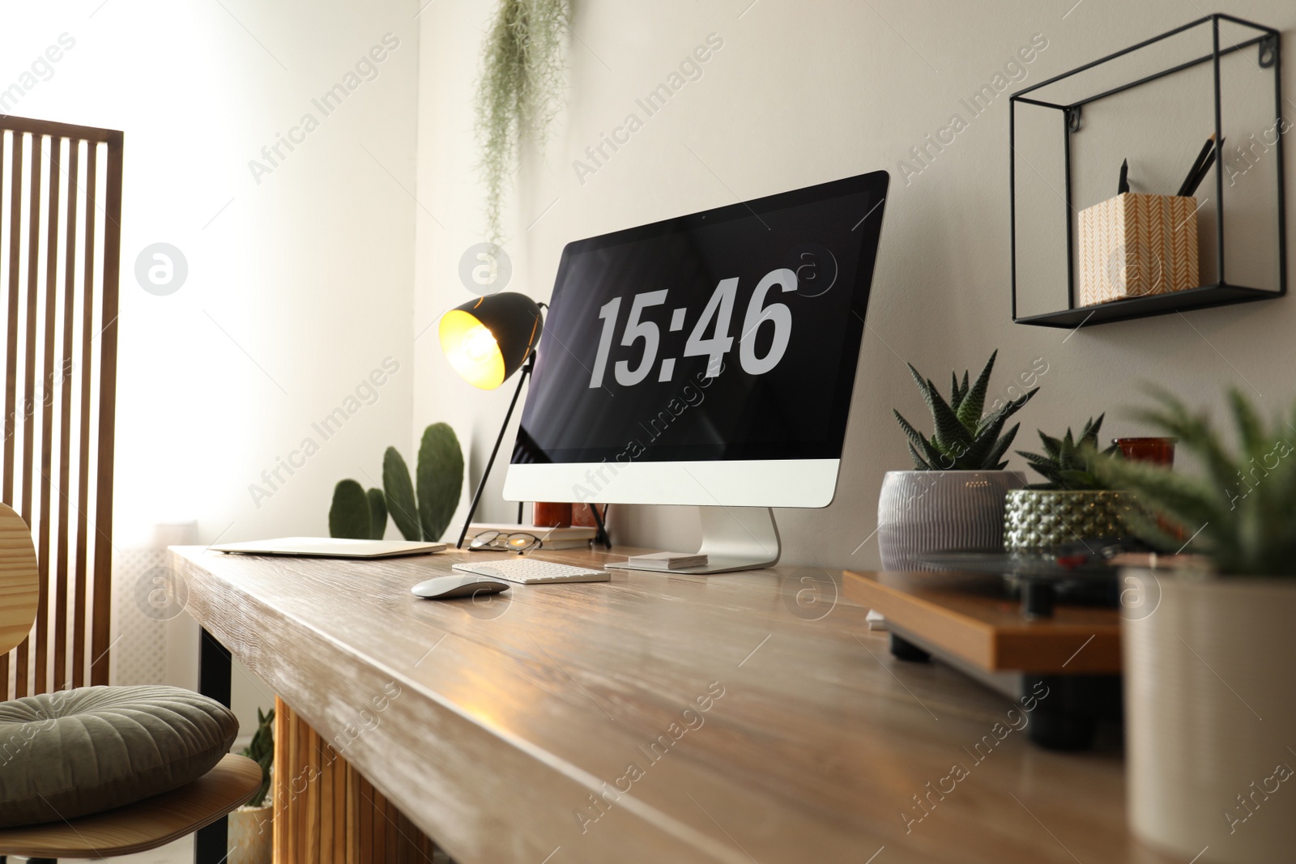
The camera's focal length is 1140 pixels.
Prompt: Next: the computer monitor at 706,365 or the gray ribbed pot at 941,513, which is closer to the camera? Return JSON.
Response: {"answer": "gray ribbed pot"}

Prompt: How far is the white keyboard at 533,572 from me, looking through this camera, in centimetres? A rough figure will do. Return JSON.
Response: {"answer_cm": 136}

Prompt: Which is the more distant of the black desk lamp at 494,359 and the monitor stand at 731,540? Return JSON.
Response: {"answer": "black desk lamp"}

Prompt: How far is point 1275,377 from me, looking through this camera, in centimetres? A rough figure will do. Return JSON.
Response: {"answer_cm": 110}

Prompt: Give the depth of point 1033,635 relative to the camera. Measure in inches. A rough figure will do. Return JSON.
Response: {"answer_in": 27}

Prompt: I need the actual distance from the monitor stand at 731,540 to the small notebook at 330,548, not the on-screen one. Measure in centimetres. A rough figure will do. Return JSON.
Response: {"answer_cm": 62}

